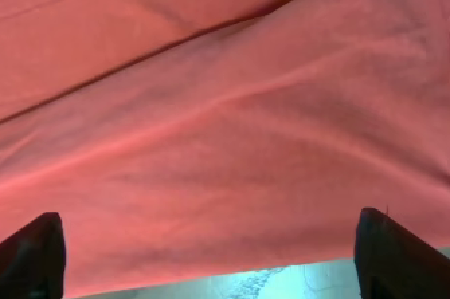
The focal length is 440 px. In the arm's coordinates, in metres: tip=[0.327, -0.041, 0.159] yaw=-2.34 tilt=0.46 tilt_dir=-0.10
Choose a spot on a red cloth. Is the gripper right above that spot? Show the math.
Red cloth: at (173, 43)
Spot straight below the gripper: (292, 125)
Error right in the picture ≈ -0.075 m
Error up in the picture ≈ 0.049 m
Picture right, in the arm's axes = (cos(yaw), sin(yaw)) = (cos(-2.34), sin(-2.34)) = (-0.696, -0.718)
Picture up, in the arm's axes = (-sin(yaw), cos(yaw)) = (0.718, -0.696)
Move = error right × picture right + error up × picture up = -0.075 × (-0.696, -0.718) + 0.049 × (0.718, -0.696) = (0.087, 0.020) m
New position = tip + move = (0.327, -0.041) + (0.087, 0.020) = (0.414, -0.021) m
Distance to move = √(0.087² + 0.020²) = 0.089 m
Lined up (within 0.02 m)? 0.089 ≥ 0.02, so no
